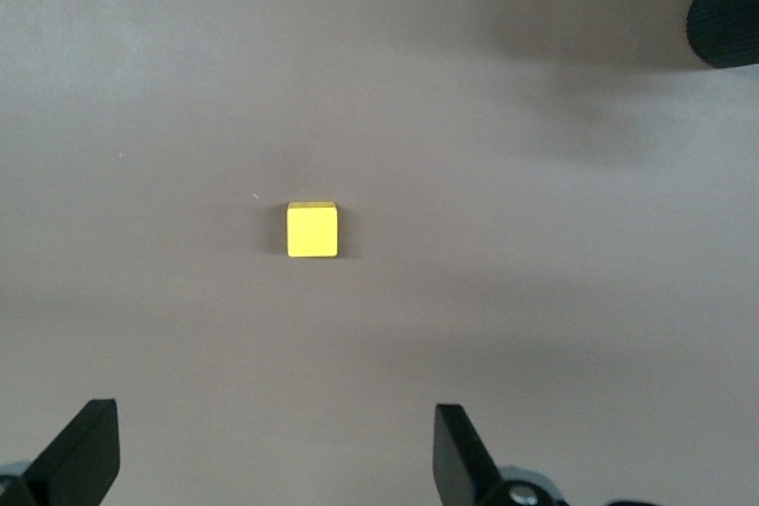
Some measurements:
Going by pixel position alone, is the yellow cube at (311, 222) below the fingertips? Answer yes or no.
no
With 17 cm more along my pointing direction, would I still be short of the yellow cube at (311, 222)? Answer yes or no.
yes
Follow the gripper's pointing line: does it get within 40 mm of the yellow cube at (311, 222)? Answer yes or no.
yes
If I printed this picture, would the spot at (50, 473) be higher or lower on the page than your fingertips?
lower
